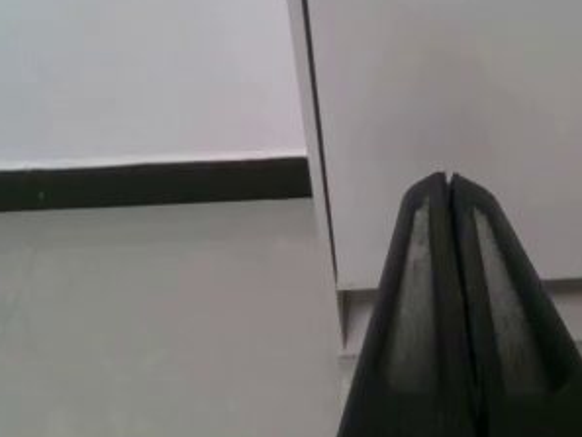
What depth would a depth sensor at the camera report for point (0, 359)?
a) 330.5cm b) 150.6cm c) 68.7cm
c
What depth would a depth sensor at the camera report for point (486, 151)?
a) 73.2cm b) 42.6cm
b
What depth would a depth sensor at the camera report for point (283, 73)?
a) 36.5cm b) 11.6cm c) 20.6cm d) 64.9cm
d
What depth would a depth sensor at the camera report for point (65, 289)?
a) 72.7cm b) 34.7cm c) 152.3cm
a
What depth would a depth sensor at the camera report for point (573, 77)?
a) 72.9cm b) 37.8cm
b
